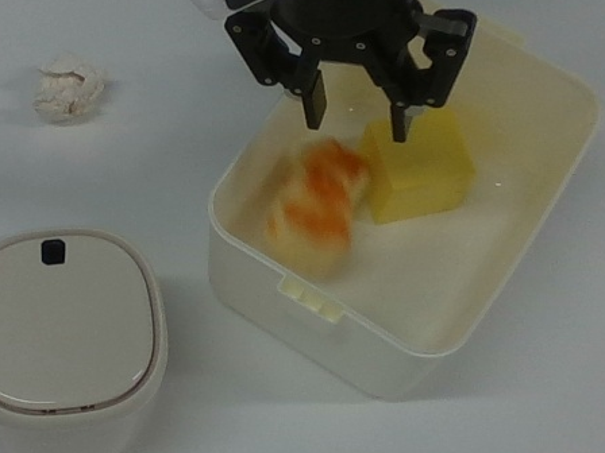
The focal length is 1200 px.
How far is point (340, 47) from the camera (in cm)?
68.2
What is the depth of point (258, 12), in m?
0.691
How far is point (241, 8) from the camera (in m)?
0.696
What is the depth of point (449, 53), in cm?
65.0
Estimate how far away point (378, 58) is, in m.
0.668
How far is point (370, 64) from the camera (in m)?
0.677
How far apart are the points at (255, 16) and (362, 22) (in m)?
0.086
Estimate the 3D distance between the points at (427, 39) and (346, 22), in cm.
6.4
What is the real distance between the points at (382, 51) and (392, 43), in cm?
1.0
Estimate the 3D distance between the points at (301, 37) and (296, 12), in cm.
5.5
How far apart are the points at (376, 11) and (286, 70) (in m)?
0.110
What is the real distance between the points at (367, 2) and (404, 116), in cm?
12.7
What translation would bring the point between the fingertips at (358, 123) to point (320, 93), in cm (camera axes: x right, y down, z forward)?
-2.5, -1.8, -0.5
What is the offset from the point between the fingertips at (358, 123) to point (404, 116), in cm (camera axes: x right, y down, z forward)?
2.1, -0.1, -3.3
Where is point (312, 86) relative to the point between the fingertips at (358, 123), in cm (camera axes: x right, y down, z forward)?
-3.2, -2.0, -2.3
